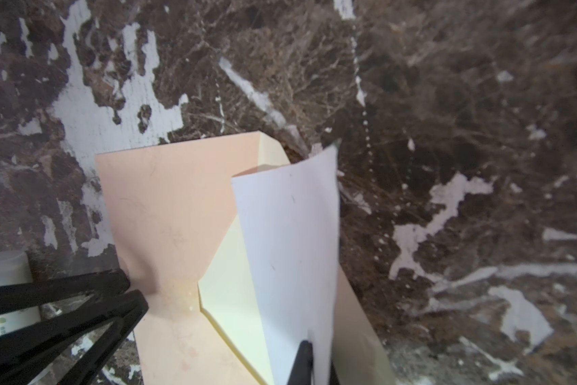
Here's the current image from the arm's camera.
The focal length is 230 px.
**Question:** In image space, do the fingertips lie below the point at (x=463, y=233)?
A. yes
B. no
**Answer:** A. yes

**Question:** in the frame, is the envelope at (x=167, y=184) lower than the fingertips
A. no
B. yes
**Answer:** A. no

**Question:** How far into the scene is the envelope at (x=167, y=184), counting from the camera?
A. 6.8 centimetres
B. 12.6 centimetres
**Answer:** B. 12.6 centimetres

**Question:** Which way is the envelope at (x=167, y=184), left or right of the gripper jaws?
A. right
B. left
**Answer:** B. left

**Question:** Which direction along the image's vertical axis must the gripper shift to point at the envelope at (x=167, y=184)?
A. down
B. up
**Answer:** B. up

